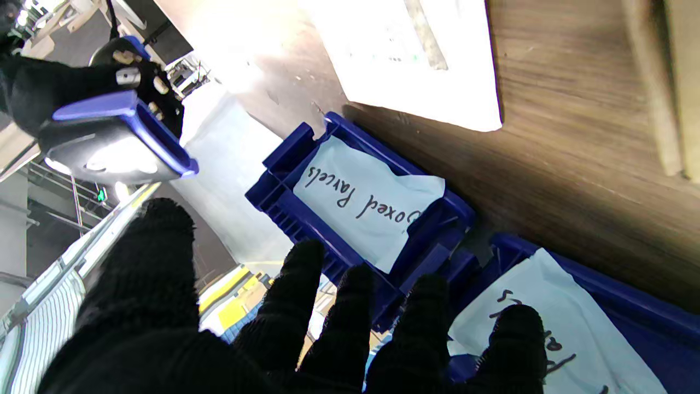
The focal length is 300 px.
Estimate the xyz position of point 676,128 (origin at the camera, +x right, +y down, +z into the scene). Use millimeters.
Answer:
(128, -27, 110)

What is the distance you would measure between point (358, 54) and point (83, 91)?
0.183m

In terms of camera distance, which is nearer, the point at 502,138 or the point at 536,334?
the point at 536,334

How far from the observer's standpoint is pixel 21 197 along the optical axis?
9.636 ft

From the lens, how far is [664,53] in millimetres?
96

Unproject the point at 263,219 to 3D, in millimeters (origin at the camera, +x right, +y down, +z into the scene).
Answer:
(-185, 44, 766)

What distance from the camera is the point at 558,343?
194 mm

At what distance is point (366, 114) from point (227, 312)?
1.753ft

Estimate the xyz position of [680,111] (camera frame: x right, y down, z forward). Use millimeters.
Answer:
(123, -32, 104)

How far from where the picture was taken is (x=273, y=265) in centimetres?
67.9

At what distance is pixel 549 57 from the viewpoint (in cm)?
12.6

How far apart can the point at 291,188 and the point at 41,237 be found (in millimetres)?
3741

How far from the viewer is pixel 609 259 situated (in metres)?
0.194

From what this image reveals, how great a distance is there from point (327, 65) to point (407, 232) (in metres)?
0.173

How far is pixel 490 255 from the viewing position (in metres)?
0.285

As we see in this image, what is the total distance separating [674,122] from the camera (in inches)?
4.28

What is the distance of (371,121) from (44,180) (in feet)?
15.170

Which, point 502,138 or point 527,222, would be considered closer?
point 502,138

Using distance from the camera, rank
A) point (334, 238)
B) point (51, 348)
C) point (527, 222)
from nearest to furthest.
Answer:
1. point (527, 222)
2. point (334, 238)
3. point (51, 348)

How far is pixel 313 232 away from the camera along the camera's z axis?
0.292 meters

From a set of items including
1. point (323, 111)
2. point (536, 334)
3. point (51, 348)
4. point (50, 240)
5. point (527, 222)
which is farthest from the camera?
point (50, 240)

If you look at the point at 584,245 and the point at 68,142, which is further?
the point at 584,245
